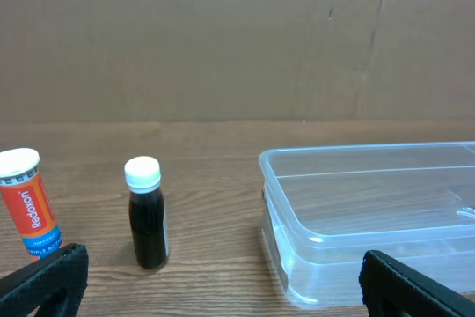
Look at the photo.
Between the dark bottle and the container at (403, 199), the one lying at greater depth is the container.
